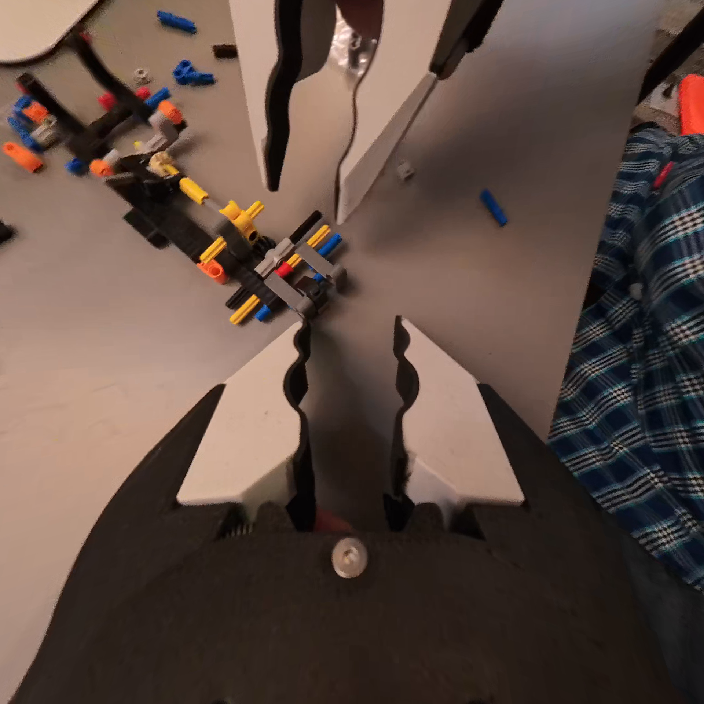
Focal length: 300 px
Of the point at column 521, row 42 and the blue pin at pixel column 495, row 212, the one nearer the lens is the blue pin at pixel column 495, row 212.
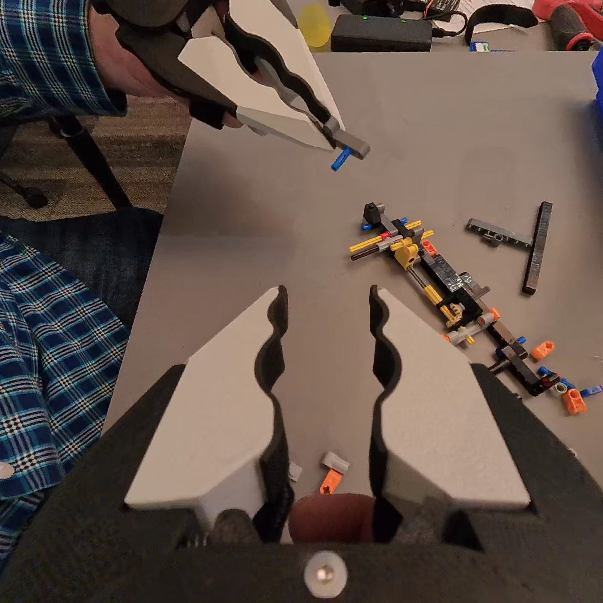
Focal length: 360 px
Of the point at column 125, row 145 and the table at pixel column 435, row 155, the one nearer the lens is the table at pixel column 435, row 155.
